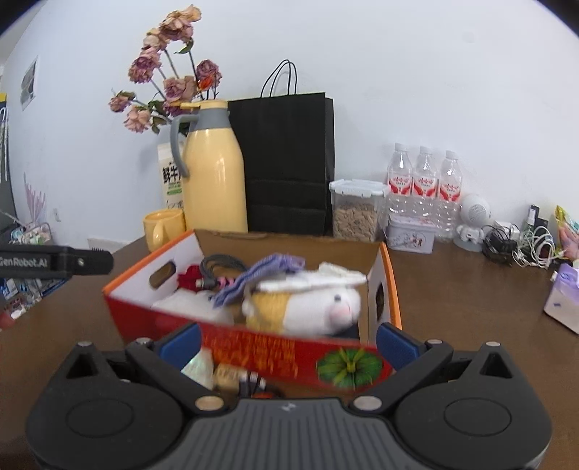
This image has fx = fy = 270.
> depth from camera for point 186,153
(in meters)
0.483 metres
> Please give distance of point 103,91 from point 142,201. (in meters)
0.554 metres
> Judging from the image, how far is point 400,273 from point 186,153? (in meters)
0.474 metres
> If I'm looking through this camera, how far away is point 400,273? (in meters)
0.459 metres
> Judging by depth only, is point 116,413 nearer to the viewer than point 103,91?
yes
